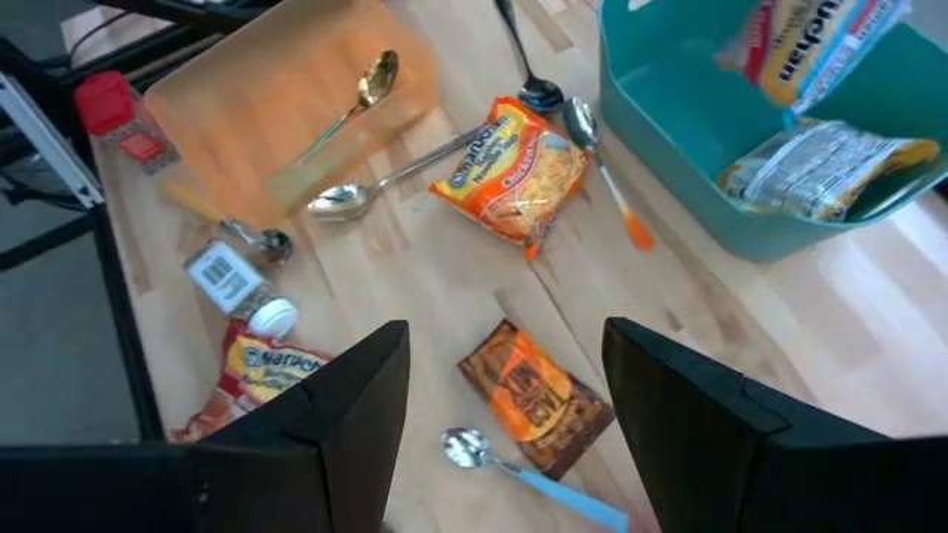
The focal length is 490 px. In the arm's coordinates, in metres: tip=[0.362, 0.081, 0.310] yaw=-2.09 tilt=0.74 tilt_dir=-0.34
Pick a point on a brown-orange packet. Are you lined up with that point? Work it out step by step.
Brown-orange packet: pixel (535, 388)
Where the gripper would land if lowered straight down: (544, 421)
Gap right in the image ≈ -0.005 m
Gap up in the image ≈ 0.026 m
Image right, in the arm's axes = (cos(yaw), sin(yaw)) = (cos(-2.09), sin(-2.09)) = (-0.496, -0.868)
Image up, in the arm's axes = (-sin(yaw), cos(yaw)) = (0.868, -0.496)
Move = gap right * image right + gap up * image up = -0.005 * (-0.496, -0.868) + 0.026 * (0.868, -0.496) = (0.025, -0.009) m
Target = tip + move = (0.362, 0.081) + (0.025, -0.009) = (0.387, 0.072) m
Length of the move = sqrt(0.025^2 + (-0.009)^2) = 0.027 m
Lined up (within 0.02 m)? 0.027 >= 0.02, so no
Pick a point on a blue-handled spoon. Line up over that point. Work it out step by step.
Blue-handled spoon: pixel (510, 462)
Where the gripper would land if lowered straight down: (544, 421)
Gap right in the image ≈ -0.029 m
Gap up in the image ≈ -0.032 m
Image right, in the arm's axes = (cos(yaw), sin(yaw)) = (cos(-2.09), sin(-2.09)) = (-0.496, -0.868)
Image up, in the arm's axes = (-sin(yaw), cos(yaw)) = (0.868, -0.496)
Move = gap right * image right + gap up * image up = -0.029 * (-0.496, -0.868) + (-0.032) * (0.868, -0.496) = (-0.013, 0.041) m
Target = tip + move = (0.362, 0.081) + (-0.013, 0.041) = (0.349, 0.122) m
Length of the move = sqrt((-0.013)^2 + 0.041^2) = 0.043 m
Lined up before moving (within 0.02 m)? 0.043 >= 0.02, so no
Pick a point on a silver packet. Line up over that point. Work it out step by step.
Silver packet: pixel (822, 163)
Where the gripper would land if lowered straight down: (544, 421)
Gap right in the image ≈ 0.231 m
Gap up in the image ≈ 0.191 m
Image right, in the arm's axes = (cos(yaw), sin(yaw)) = (cos(-2.09), sin(-2.09)) = (-0.496, -0.868)
Image up, in the arm's axes = (-sin(yaw), cos(yaw)) = (0.868, -0.496)
Move = gap right * image right + gap up * image up = 0.231 * (-0.496, -0.868) + 0.191 * (0.868, -0.496) = (0.051, -0.295) m
Target = tip + move = (0.362, 0.081) + (0.051, -0.295) = (0.413, -0.214) m
Length of the move = sqrt(0.051^2 + (-0.295)^2) = 0.299 m
Lined up before moving (within 0.02 m)? 0.299 >= 0.02, so no
